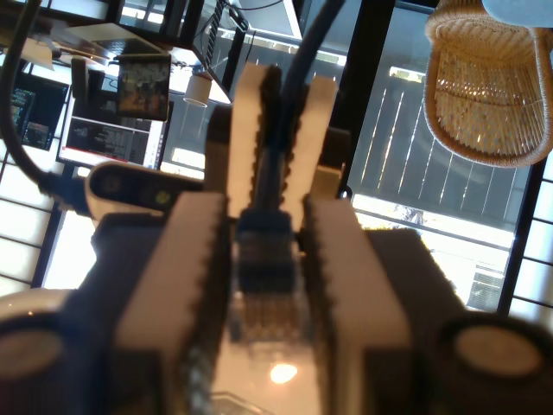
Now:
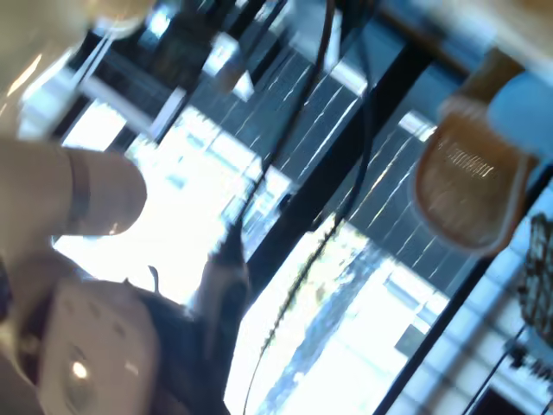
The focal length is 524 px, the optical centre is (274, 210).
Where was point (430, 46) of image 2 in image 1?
out of view
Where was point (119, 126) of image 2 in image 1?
hidden
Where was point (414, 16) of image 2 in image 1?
out of view
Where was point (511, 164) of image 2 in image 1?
[522, 58]
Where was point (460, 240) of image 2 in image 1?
[501, 157]
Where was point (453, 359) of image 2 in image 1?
[545, 281]
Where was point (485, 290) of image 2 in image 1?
[549, 198]
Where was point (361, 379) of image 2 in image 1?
hidden
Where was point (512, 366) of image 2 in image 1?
out of view
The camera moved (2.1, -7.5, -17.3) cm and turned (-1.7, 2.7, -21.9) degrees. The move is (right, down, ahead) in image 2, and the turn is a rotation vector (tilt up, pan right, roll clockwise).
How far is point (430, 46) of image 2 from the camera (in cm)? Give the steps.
Match in image 1: out of view, so can't triangulate
Depth: about 253.7 cm
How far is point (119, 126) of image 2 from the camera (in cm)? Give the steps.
Match in image 1: hidden, so can't triangulate
Depth: about 239.3 cm
